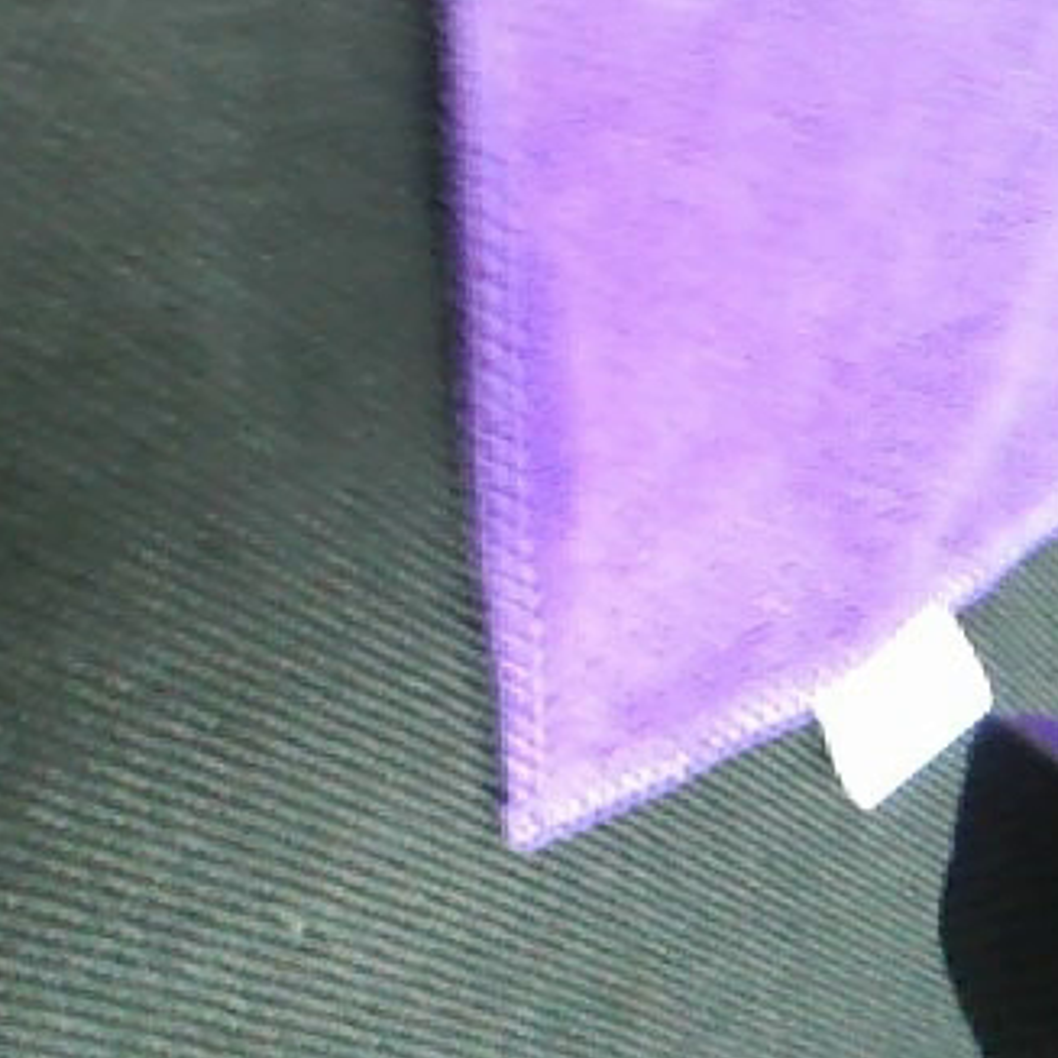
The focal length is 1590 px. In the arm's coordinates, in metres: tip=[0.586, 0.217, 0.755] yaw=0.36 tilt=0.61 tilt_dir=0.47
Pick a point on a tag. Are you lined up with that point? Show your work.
Tag: at (897, 706)
Spot straight below the gripper: (191, 697)
Gap right in the image ≈ 0.097 m
Gap up in the image ≈ -0.027 m
Image right, in the arm's axes = (cos(yaw), sin(yaw)) = (cos(0.36), sin(0.36)) = (0.936, 0.352)
Image up, in the arm's axes = (-sin(yaw), cos(yaw)) = (-0.352, 0.936)
Move = gap right · image right + gap up · image up = 0.097 · (0.936, 0.352) + (-0.027) · (-0.352, 0.936) = (0.100, 0.009) m
Target = tip + move = (0.586, 0.217) + (0.100, 0.009) = (0.686, 0.226) m
Length of the move = √(0.100² + 0.009²) = 0.100 m
Lined up (within 0.02 m)? 0.100 ≥ 0.02, so no
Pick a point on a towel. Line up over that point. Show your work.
Towel: at (897, 198)
Spot straight below the gripper: (191, 697)
Gap right in the image ≈ 0.094 m
Gap up in the image ≈ 0.036 m
Image right, in the arm's axes = (cos(yaw), sin(yaw)) = (cos(0.36), sin(0.36)) = (0.936, 0.352)
Image up, in the arm's axes = (-sin(yaw), cos(yaw)) = (-0.352, 0.936)
Move = gap right · image right + gap up · image up = 0.094 · (0.936, 0.352) + 0.036 · (-0.352, 0.936) = (0.075, 0.067) m
Target = tip + move = (0.586, 0.217) + (0.075, 0.067) = (0.661, 0.284) m
Length of the move = √(0.075² + 0.067²) = 0.101 m
Lined up to begin with (within 0.02 m)? 0.101 ≥ 0.02, so no
